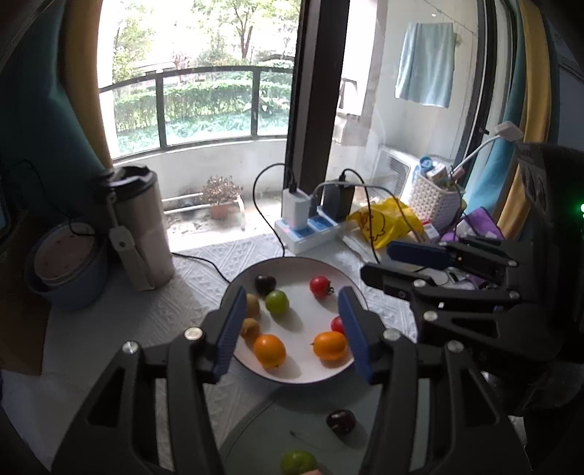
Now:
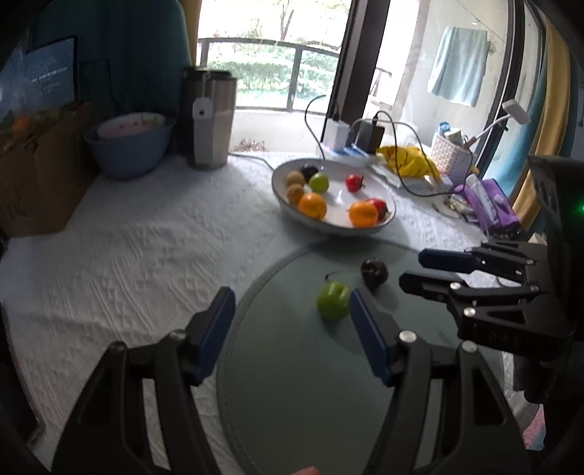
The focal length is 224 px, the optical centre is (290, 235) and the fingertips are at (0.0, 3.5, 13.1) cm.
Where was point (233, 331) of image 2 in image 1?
out of view
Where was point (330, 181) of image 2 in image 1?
[291, 289]
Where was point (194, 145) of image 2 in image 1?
[128, 276]
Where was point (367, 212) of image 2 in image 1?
[333, 347]
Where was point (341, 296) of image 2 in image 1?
[301, 468]
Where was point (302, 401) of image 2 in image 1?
out of view
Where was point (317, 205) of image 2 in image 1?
[273, 353]
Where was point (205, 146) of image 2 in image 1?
[139, 276]
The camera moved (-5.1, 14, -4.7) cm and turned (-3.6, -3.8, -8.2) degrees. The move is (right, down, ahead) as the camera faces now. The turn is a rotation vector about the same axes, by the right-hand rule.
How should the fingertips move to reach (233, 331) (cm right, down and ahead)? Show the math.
Match in image 1: out of view, so can't triangulate
Depth by eye ≈ 16.0 cm
Right of the camera ≈ -4.5 cm
Down from the camera ≈ 7.5 cm
Offset = (right, down, depth) − fingertips = (-4.5, 7.5, 16.0) − (0.0, 3.5, 13.1) = (-4.5, 4.0, 2.9) cm
Would closing now pinch that exact spot? no
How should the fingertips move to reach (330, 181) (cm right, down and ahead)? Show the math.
Match in image 1: (291, 289)
Lens distortion: small
Corrected for the turn = (291, 289) rotated by (3.6, 3.8, 8.2) degrees = (299, 275)
Shift in y = 275 − 181 = 94 px
Pixels from centre = 275 − 235 = 40 px
Depth = (focal length × move down − pixels from centre × move ahead) / shift = (224 × 14 − 40 × (-4.7)) / 94 = (3136 − (-188)) / 94 = 3324 / 94 = 35.4 cm
Right of the camera ≈ 6.5 cm
Down from the camera ≈ -9.0 cm
Offset = (right, down, depth) − fingertips = (6.5, -9.0, 35.4) − (0.0, 3.5, 13.1) = (6.5, -12.5, 22.3) cm
Would closing now pinch that exact spot? no
